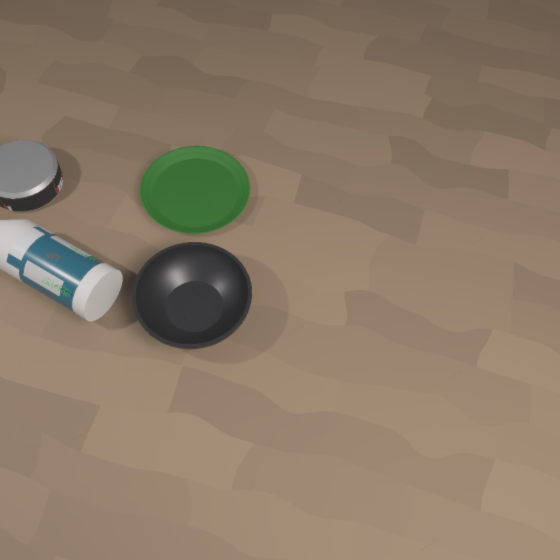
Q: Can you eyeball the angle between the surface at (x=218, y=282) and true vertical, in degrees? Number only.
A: 58
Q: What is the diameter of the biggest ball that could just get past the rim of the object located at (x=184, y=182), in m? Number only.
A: 0.127
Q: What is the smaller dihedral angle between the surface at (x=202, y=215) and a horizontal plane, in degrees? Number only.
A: 0
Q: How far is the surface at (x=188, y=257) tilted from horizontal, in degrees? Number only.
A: 52
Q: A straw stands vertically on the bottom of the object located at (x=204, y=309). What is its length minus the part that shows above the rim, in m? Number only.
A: 0.032
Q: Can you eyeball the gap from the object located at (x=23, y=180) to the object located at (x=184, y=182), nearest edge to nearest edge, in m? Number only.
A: 0.093
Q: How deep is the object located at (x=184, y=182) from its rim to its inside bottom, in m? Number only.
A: 0.007
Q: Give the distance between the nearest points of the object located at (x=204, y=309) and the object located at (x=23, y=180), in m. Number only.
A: 0.159
